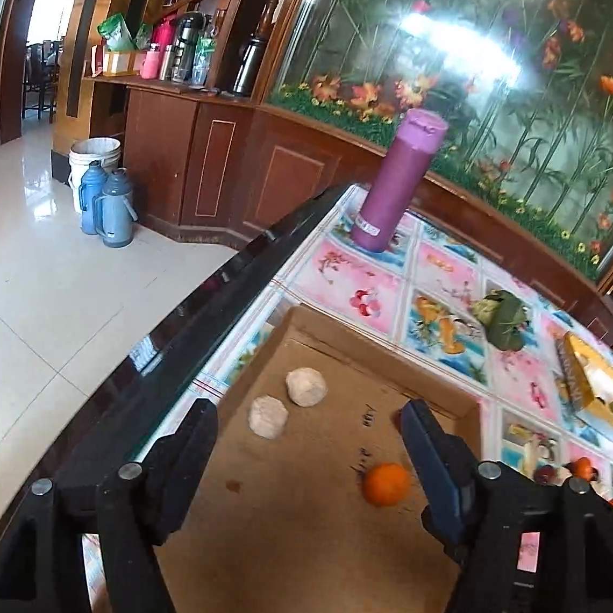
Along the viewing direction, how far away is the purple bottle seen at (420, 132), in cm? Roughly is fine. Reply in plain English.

The distance between the lens and the purple bottle seen at (420, 132) is 36 cm.

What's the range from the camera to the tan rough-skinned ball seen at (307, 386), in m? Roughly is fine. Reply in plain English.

Relative to the camera, the tan rough-skinned ball seen at (307, 386) sits at a depth of 0.25 m.

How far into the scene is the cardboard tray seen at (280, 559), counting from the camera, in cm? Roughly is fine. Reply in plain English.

Looking through the camera, the cardboard tray seen at (280, 559) is about 17 cm away.

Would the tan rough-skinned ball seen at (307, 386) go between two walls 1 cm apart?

no

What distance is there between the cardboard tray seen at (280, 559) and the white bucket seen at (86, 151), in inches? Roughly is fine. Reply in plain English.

Measured point to point, the cardboard tray seen at (280, 559) and the white bucket seen at (86, 151) are 75 in apart.

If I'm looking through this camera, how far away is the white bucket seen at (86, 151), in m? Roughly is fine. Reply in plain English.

From the viewpoint of this photo, the white bucket seen at (86, 151) is 1.28 m away.

